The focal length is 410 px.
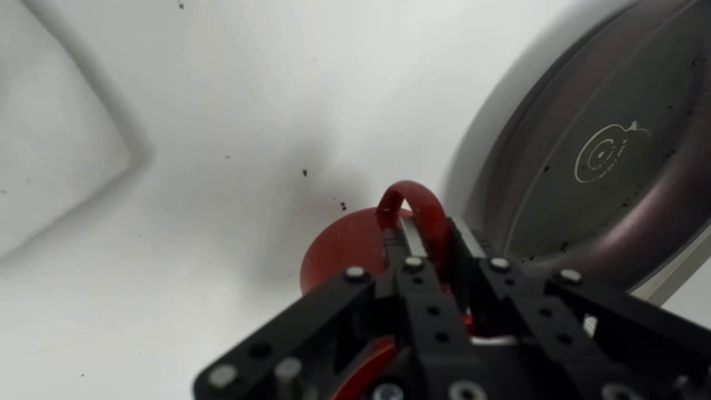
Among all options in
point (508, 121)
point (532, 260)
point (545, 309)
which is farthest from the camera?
point (532, 260)

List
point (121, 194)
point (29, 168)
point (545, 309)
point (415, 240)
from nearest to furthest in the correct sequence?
point (545, 309) → point (415, 240) → point (29, 168) → point (121, 194)

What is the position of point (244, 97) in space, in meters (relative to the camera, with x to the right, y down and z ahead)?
(-0.055, -0.052, 0.203)

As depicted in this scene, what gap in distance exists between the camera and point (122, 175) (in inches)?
7.85

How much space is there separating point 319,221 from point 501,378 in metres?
0.188

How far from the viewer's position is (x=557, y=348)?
0.087m

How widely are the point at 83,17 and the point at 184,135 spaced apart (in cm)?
6.1

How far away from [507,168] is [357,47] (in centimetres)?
12.8

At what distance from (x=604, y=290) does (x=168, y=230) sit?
205 millimetres

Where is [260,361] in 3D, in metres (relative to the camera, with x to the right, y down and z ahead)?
(-0.020, 0.034, 0.087)

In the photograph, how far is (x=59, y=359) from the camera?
24.0 centimetres

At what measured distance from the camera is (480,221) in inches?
13.01

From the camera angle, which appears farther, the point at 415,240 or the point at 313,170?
the point at 313,170

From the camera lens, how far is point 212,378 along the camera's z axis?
3.21 inches

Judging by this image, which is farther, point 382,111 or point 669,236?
point 669,236

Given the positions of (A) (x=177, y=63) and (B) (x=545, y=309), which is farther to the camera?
(A) (x=177, y=63)

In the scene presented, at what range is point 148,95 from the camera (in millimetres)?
185

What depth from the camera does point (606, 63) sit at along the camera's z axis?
0.223 m

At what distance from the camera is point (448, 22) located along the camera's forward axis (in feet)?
0.743

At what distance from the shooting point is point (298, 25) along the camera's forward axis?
19.6 cm

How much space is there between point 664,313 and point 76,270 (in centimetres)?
25.2

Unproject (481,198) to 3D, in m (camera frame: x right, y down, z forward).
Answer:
(0.098, -0.002, 0.317)

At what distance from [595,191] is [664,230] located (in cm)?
10.1
